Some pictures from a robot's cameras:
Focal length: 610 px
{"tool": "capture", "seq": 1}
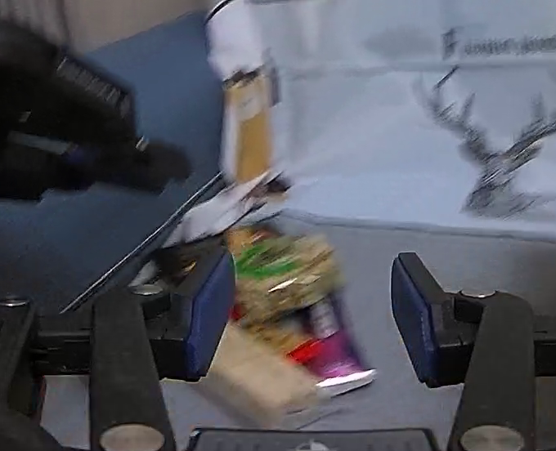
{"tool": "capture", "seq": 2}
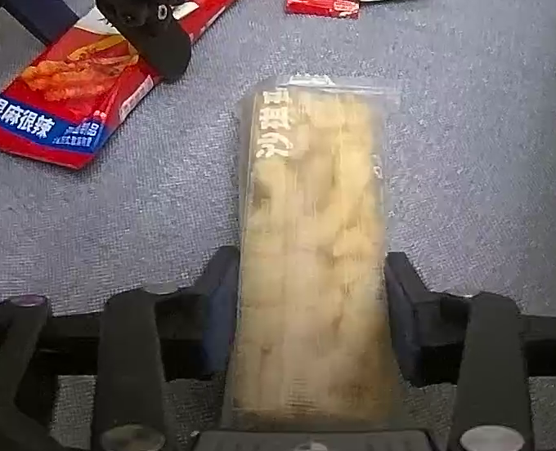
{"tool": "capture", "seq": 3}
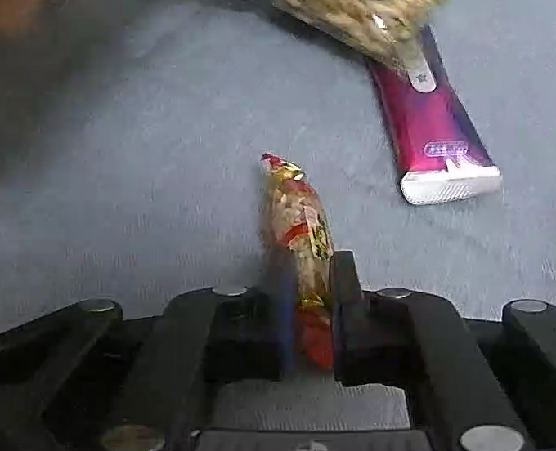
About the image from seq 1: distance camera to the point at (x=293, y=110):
68.7 centimeters
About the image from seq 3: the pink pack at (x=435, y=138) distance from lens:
22.1 centimeters
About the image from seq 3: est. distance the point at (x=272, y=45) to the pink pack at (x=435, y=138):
8.8 centimeters
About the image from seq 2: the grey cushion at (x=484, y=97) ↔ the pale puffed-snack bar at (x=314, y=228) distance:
12.4 centimeters
